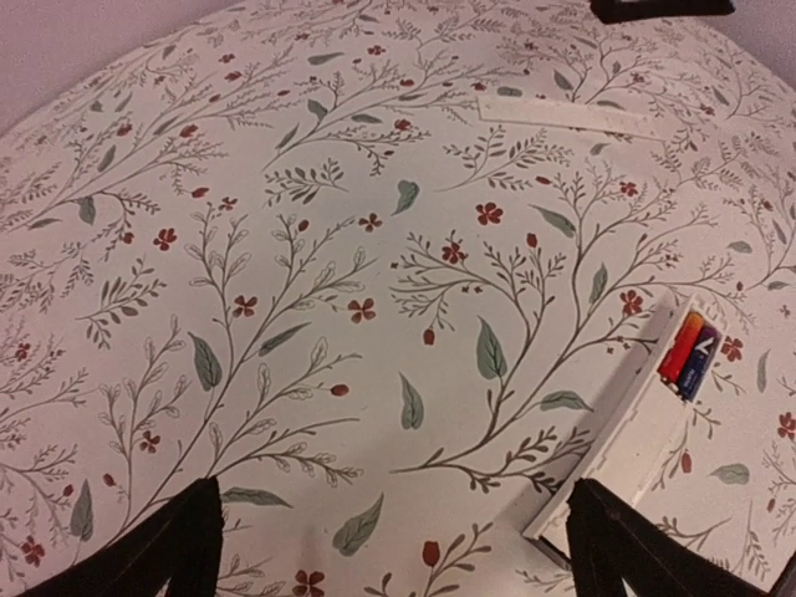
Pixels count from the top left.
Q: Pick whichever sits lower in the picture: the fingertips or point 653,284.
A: the fingertips
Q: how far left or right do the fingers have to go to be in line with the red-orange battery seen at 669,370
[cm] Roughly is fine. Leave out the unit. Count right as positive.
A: 13
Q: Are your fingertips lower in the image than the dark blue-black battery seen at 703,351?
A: yes
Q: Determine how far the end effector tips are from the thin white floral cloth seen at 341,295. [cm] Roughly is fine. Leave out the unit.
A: 13
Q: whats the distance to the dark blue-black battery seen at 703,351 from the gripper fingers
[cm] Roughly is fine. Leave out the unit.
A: 17
